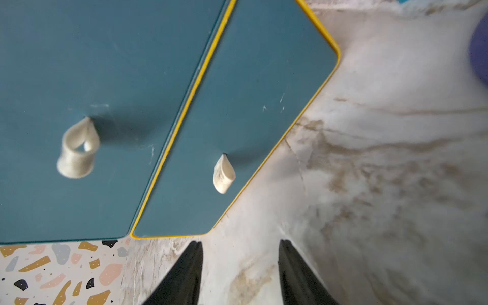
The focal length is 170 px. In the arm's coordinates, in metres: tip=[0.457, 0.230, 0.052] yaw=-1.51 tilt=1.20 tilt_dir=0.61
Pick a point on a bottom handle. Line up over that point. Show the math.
Bottom handle: pixel (224, 174)
Going straight down, the gripper lands at: (281, 248)
Offset right in the picture ≈ -0.004 m
Offset up in the picture ≈ 0.038 m
Picture right, in the arm's axes = (cos(yaw), sin(yaw)) = (cos(-1.51), sin(-1.51)) = (0.061, -0.998)
Picture up, in the arm's axes = (-sin(yaw), cos(yaw)) = (0.998, 0.061)
Move = offset right × picture right + offset up × picture up = -0.004 × (0.061, -0.998) + 0.038 × (0.998, 0.061) = (0.038, 0.006) m
New position = tip + move = (0.457, 0.230) + (0.038, 0.006) = (0.495, 0.236) m
Distance to move = √(0.038² + 0.006²) = 0.038 m
Already lined up (within 0.02 m)? 0.038 ≥ 0.02, so no
